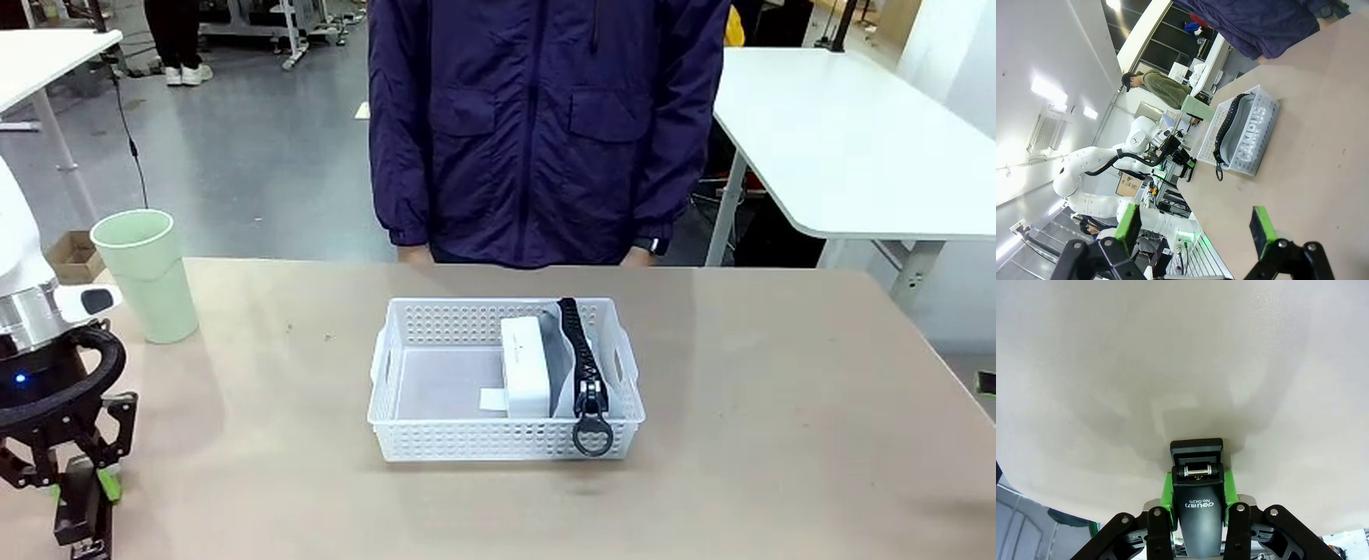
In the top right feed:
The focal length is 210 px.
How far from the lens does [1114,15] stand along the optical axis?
4847mm

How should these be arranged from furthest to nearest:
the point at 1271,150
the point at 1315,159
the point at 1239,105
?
the point at 1239,105 > the point at 1271,150 > the point at 1315,159

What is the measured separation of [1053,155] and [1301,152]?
11.335 feet

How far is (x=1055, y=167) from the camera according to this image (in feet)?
10.452

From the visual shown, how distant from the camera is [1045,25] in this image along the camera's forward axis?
154.8 centimetres

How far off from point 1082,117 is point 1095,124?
955 millimetres

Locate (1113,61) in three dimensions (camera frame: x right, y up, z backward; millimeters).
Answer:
(-1435, 1693, -3986)

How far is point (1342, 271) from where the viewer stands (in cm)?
16.5

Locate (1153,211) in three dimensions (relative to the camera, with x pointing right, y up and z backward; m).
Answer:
(-0.138, -0.316, -0.956)

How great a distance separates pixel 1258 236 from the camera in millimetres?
131

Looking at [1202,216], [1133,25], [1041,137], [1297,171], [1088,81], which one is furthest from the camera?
[1133,25]

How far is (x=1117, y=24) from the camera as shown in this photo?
4931mm

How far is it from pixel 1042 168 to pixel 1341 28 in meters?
3.498

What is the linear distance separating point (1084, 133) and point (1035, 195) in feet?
5.666

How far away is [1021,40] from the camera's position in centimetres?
133.8

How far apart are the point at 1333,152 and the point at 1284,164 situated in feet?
0.384

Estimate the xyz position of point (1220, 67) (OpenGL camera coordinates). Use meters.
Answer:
(0.323, 0.662, -1.740)

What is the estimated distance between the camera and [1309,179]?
29.6 cm

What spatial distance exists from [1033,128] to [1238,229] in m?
2.619

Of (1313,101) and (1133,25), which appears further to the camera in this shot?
(1133,25)

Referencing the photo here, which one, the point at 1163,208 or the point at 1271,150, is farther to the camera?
the point at 1163,208

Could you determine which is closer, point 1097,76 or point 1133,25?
point 1097,76

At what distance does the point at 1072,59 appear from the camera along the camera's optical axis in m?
2.438
